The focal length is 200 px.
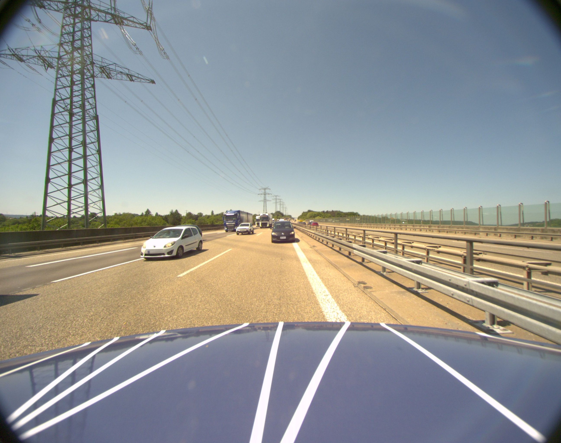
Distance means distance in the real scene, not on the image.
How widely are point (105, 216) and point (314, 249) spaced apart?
52.0m

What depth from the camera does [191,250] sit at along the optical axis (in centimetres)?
1046

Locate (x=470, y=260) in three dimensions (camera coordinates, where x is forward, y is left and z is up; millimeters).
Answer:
(5096, -4896, -947)

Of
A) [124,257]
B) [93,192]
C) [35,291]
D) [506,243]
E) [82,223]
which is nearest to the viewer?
[35,291]

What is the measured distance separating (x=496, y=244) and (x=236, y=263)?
65.7ft

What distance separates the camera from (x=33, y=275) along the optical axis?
727 centimetres

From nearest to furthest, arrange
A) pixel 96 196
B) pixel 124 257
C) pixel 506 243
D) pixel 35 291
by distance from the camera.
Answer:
pixel 35 291 < pixel 124 257 < pixel 506 243 < pixel 96 196

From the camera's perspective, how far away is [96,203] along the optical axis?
4029 centimetres

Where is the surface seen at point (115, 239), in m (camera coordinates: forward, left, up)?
(18.04, 15.18, -1.44)

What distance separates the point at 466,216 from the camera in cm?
2578

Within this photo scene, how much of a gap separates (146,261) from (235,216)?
27468 mm

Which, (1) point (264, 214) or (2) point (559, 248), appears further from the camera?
(1) point (264, 214)

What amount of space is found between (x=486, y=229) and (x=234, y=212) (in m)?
34.8

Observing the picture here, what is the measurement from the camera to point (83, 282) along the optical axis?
6.14m

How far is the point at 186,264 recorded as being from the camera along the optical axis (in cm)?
823

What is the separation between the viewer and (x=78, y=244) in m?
15.9

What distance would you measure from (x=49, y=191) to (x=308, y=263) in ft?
172

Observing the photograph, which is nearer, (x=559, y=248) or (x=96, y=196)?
(x=559, y=248)

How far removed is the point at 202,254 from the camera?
11183 millimetres

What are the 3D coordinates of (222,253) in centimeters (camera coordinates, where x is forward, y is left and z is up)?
(1116, 334, -167)

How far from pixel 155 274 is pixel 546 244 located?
27.0 meters

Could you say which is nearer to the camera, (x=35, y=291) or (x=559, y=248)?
(x=35, y=291)

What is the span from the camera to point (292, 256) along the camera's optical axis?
9.44 metres
